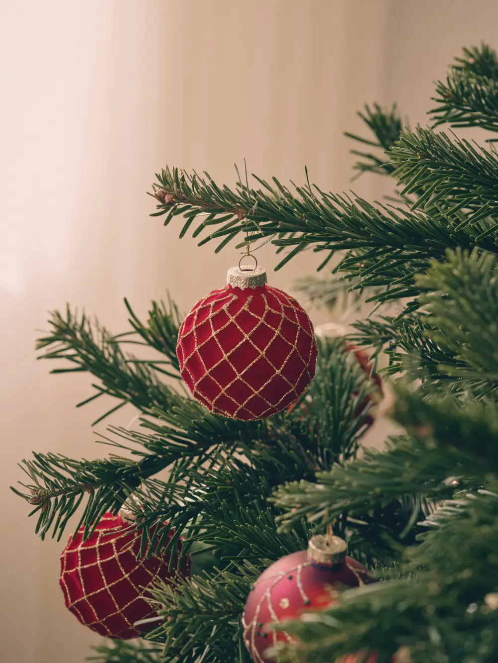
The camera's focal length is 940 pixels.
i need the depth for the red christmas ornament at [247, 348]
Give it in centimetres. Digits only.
45.6
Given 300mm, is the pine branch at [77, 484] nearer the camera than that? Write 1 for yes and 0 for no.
0
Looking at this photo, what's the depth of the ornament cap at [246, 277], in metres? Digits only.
0.469
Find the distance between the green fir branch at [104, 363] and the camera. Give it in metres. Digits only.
0.554
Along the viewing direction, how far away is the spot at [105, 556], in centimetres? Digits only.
48.6
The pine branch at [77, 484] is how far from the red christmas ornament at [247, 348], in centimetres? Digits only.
11.0
